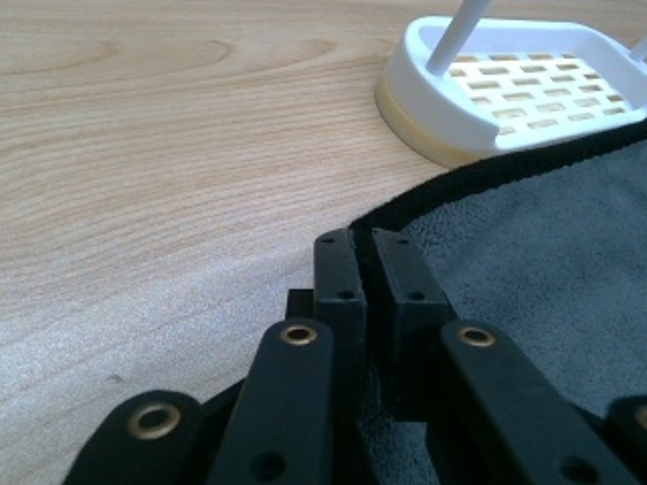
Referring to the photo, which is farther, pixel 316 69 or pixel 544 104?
pixel 544 104

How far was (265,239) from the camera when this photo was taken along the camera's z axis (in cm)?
12.6

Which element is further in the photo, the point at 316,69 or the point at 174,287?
the point at 316,69

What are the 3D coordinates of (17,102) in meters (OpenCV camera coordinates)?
(-0.089, -0.041, 0.124)

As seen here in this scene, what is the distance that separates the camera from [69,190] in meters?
0.114

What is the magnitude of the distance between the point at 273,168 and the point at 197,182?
0.026 m

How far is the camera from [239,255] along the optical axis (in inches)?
4.74

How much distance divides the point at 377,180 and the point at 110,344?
10.0cm

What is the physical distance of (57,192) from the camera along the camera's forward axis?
112mm

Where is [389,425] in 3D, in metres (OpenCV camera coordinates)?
(0.013, 0.037, 0.089)

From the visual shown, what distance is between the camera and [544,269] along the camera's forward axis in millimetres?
146

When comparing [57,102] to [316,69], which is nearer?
[57,102]

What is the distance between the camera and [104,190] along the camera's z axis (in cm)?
11.7

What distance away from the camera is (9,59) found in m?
0.132

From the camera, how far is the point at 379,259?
0.091 m

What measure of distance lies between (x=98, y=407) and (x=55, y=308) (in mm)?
25

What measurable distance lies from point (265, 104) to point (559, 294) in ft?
0.390
